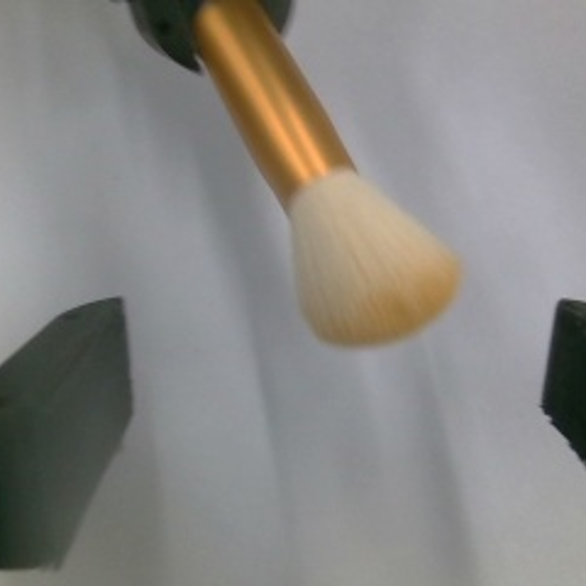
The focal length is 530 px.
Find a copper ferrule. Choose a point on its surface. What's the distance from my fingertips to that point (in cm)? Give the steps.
Where the fingertips would meet: at (331, 322), depth ≈ 11.2 cm
Copper ferrule: at (282, 120), depth ≈ 10.2 cm
Ahead = object depth - fingertip depth = 10.2 - 11.2 = -1.0 cm
Right of the fingertips ≈ -1.0 cm
Down from the fingertips ≈ -3.9 cm
Total distance = sqrt(ahead^2 + right^2 + down^2) = sqrt((-1.0)^2 + (-1.0)^2 + (-3.9)^2) = 4.1 cm
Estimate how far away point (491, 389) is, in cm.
15.5
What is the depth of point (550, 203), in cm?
16.5
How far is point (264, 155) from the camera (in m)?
0.104
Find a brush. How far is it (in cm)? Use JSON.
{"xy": [379, 272], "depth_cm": 8.8}
